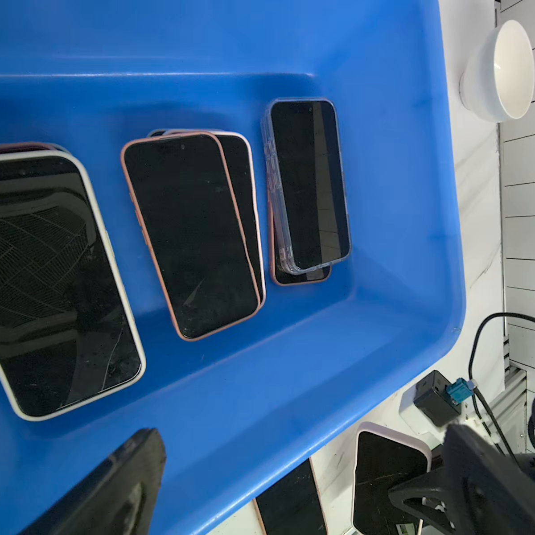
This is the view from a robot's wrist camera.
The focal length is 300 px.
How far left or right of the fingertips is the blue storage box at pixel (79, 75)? 15.3 centimeters left
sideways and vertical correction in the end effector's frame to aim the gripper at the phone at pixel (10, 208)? 15.9 centimeters left and 3.9 centimeters up
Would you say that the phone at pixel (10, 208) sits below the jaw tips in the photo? no
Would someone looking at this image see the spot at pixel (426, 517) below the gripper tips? yes
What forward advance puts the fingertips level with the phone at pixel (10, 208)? 10.4 centimeters
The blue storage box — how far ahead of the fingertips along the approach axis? 19.1 centimeters
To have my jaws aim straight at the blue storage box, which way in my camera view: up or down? up
